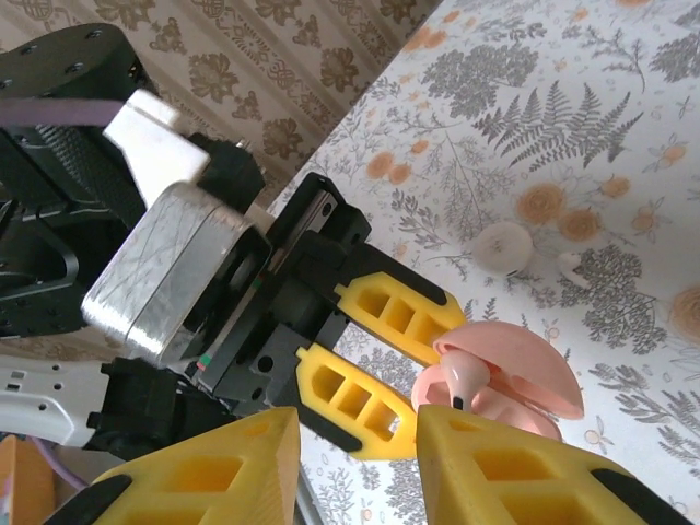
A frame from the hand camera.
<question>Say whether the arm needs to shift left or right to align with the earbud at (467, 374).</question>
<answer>Right.</answer>
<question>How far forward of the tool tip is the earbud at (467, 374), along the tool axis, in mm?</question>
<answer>32 millimetres.</answer>
